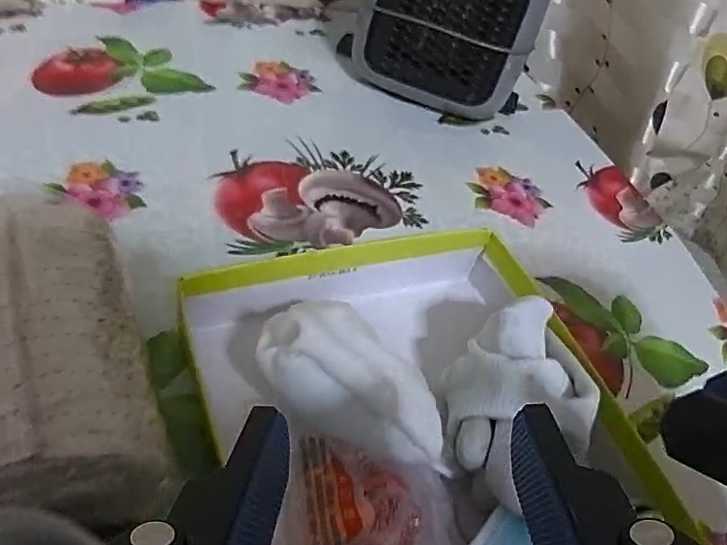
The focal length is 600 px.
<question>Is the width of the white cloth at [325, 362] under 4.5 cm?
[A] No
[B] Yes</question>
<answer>B</answer>
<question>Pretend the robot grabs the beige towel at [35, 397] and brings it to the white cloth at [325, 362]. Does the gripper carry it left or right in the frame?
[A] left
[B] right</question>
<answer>B</answer>
